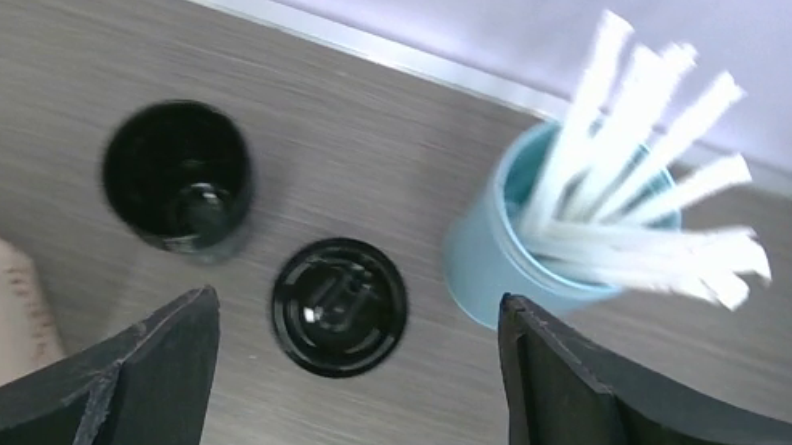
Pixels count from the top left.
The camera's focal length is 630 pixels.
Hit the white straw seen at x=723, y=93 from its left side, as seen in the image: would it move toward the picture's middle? No
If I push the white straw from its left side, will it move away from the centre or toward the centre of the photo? Away from the centre
